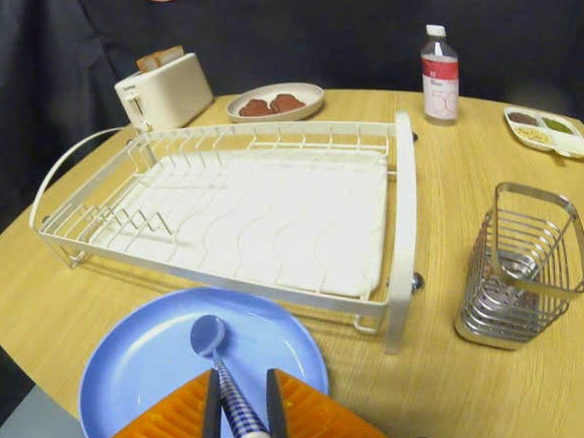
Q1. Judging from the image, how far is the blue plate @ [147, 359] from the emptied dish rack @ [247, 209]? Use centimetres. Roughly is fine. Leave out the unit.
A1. 21

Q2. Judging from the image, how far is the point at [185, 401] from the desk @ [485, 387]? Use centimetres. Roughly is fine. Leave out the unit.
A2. 20

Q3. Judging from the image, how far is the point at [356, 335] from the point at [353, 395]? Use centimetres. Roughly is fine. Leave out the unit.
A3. 5

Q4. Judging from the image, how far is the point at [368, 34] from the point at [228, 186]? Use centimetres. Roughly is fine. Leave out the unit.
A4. 53

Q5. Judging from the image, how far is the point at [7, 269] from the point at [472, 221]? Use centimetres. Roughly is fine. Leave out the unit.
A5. 66

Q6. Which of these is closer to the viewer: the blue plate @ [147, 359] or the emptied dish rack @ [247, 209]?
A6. blue plate

